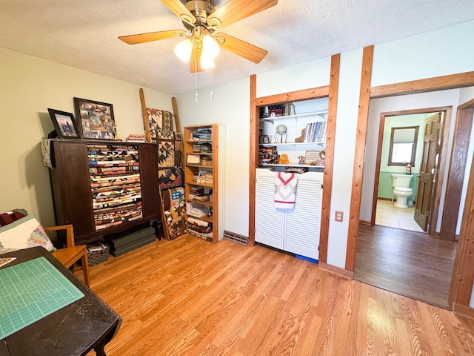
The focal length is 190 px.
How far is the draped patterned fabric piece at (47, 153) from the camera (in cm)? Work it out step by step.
Endpoints: (46, 139), (46, 167)
True size: about 30.6 cm
Size in pixels = 167 - 139 = 28 px
Distance = focal length * true size / size in pixels = 190 * 30.6 / 28 = 207.6 cm
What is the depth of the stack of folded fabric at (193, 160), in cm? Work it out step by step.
Endpoints: (186, 159), (200, 159)
True size: about 23.5 cm
Size in pixels = 200 - 186 = 14 px
Distance = focal length * true size / size in pixels = 190 * 23.5 / 14 = 318.9 cm
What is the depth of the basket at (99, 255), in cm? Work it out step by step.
Endpoints: (97, 241), (97, 264)
True size: about 30.2 cm
Size in pixels = 264 - 241 = 23 px
Distance = focal length * true size / size in pixels = 190 * 30.2 / 23 = 249.5 cm
